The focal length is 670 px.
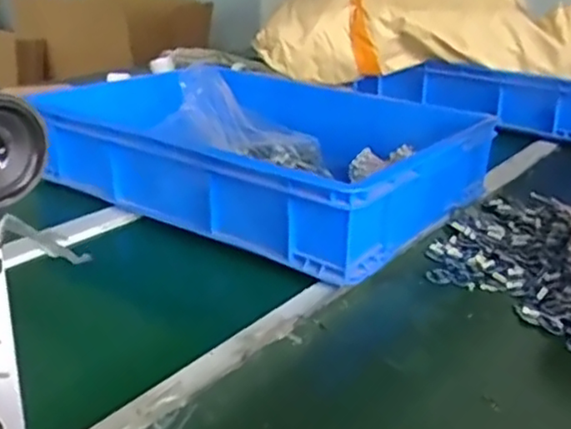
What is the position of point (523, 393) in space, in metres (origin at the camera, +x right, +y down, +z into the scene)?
(0.210, 0.158, 0.579)

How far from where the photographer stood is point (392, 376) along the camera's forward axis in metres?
0.594

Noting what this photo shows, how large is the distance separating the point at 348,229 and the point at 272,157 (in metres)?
0.317

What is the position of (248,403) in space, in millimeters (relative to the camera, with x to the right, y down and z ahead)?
(-29, 151, 534)

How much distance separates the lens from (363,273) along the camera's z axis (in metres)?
0.730

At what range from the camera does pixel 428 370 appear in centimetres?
60.3

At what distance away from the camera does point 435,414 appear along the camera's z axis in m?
0.544

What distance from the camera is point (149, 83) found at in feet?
3.549

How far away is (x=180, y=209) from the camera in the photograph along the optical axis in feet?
2.795

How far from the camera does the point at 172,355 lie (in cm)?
86.6

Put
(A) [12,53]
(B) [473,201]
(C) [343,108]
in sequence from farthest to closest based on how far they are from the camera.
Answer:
(A) [12,53] > (C) [343,108] > (B) [473,201]

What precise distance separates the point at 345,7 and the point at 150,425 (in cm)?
102.7

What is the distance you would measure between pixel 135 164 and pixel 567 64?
0.935 metres

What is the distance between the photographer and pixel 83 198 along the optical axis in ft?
3.232

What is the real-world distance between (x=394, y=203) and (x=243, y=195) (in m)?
0.175

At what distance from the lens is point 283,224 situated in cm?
74.6

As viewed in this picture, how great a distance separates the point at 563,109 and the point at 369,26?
41.2 centimetres

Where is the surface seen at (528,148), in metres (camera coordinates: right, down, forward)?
(0.466, -0.127, 1.260)

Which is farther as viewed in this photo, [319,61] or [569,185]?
[319,61]

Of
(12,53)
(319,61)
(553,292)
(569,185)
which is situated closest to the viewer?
(553,292)

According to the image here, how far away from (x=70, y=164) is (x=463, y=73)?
31.67 inches

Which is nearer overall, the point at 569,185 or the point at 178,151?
the point at 178,151
